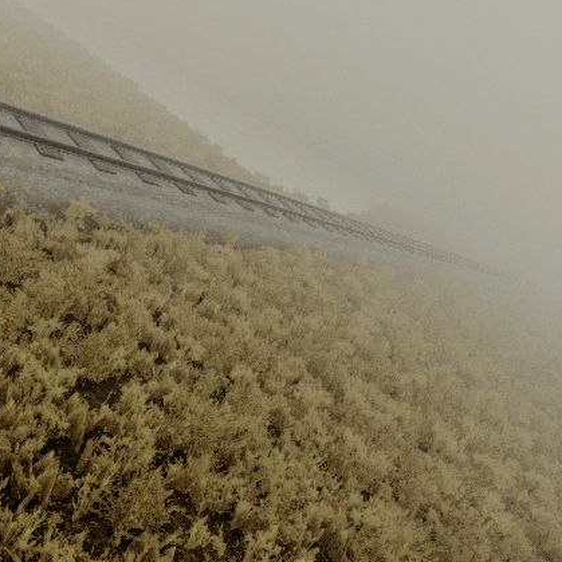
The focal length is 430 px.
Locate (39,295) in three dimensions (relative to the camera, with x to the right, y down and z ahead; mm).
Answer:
(-2960, 176, 5030)

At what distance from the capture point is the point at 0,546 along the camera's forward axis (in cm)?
299

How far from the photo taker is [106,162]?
941 cm

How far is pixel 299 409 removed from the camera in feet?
20.8

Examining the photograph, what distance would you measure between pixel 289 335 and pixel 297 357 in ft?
1.71

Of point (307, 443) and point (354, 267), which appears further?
point (354, 267)

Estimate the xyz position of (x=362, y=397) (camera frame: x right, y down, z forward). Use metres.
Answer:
(1.25, 1.80, 6.99)

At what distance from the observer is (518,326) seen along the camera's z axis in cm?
2285

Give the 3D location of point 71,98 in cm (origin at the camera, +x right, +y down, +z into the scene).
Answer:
(-766, -669, 1466)

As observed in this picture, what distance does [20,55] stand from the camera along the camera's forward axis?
15.3m

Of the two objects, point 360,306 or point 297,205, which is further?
point 297,205

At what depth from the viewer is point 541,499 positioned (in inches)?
318

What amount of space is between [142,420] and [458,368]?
9.95 m

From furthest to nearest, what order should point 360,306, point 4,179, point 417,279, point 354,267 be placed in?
point 417,279, point 354,267, point 360,306, point 4,179

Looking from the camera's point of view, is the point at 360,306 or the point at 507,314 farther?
the point at 507,314

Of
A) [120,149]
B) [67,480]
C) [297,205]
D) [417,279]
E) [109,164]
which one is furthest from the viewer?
[417,279]

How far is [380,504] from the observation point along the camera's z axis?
17.7 ft

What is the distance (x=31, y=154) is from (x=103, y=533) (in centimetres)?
690

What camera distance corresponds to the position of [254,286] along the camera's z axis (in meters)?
9.34

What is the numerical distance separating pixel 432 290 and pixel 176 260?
564 inches
